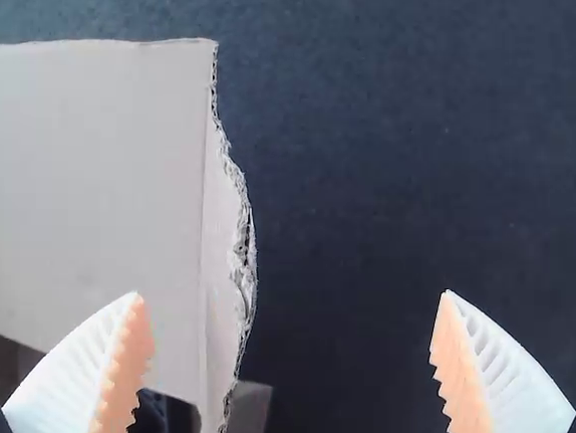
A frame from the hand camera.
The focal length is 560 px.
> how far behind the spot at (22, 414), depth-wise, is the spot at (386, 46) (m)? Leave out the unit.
0.215
